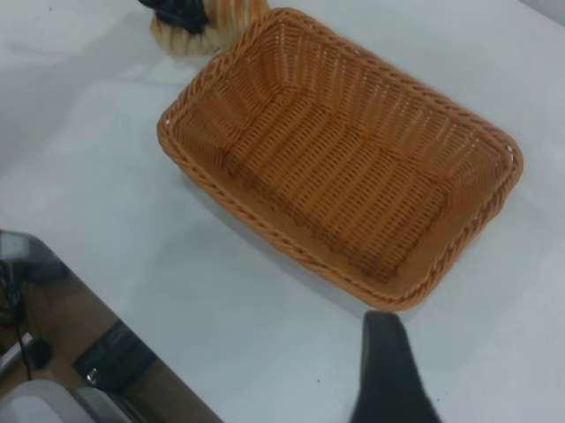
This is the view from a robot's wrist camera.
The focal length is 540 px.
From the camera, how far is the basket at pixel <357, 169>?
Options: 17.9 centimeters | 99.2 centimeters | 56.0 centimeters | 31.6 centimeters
56.0 centimeters

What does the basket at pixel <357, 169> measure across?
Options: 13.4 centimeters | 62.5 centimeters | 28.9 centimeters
28.9 centimeters

